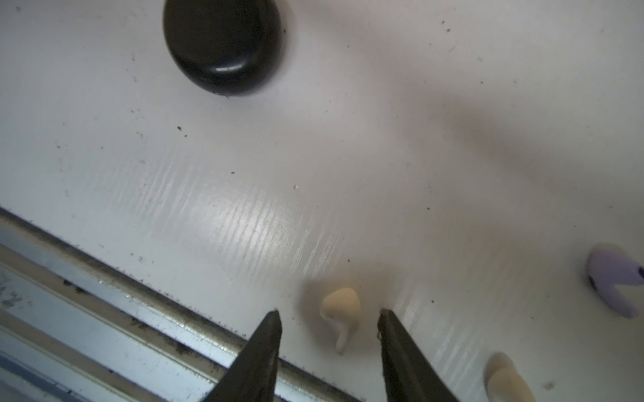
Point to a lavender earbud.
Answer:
[609,278]

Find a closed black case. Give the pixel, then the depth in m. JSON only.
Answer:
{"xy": [223, 46], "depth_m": 0.091}

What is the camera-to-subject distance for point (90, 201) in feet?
0.38

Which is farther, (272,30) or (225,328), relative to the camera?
(225,328)

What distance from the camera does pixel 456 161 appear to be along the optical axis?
10.7 centimetres

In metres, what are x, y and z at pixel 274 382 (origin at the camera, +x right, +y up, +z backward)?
(-0.022, -0.068, -0.087)

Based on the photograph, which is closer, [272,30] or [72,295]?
[272,30]

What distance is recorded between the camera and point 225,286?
11.4cm

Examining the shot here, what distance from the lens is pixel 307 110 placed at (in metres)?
0.11

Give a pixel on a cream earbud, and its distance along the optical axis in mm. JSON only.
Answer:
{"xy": [339, 310], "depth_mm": 111}

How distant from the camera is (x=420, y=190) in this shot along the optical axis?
0.11 m

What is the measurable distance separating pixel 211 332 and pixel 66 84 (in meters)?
0.14

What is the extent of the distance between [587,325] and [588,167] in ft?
0.23

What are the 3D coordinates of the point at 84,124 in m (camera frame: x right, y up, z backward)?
(-0.125, 0.033, -0.114)

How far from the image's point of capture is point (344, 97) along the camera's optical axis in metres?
0.11

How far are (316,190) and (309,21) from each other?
0.08m

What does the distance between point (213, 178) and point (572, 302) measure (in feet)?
0.59

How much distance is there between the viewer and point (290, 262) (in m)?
0.11

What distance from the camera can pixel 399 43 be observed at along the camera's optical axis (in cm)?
10.6
